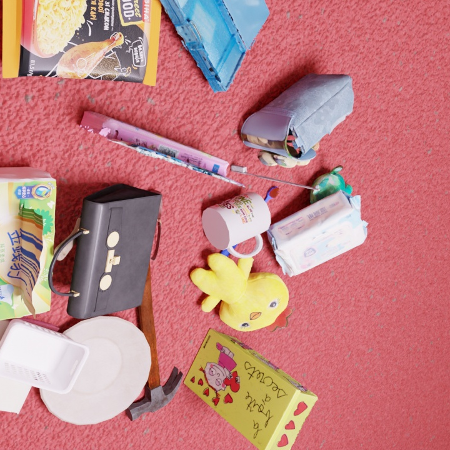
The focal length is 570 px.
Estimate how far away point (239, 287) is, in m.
0.982
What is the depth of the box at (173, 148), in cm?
80.6
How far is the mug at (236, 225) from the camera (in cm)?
97.2
